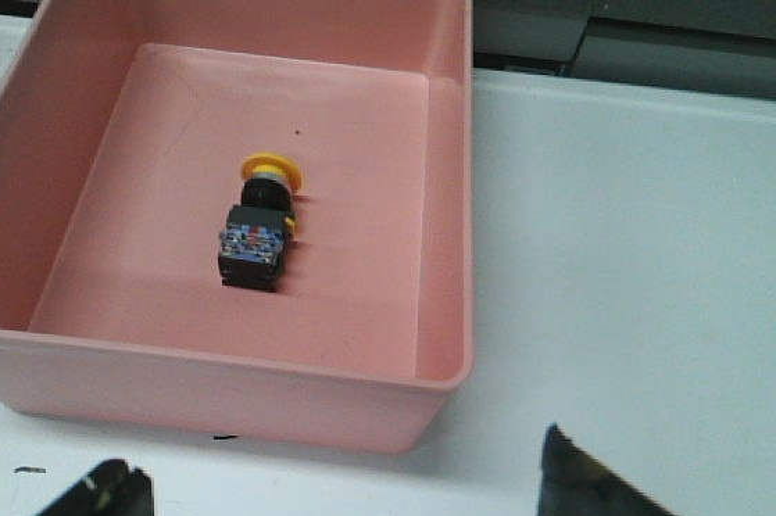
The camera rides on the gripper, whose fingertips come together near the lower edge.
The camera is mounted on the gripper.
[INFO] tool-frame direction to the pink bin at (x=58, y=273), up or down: down
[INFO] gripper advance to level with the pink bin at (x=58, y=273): 29.0 centimetres
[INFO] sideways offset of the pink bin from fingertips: left by 16.4 centimetres
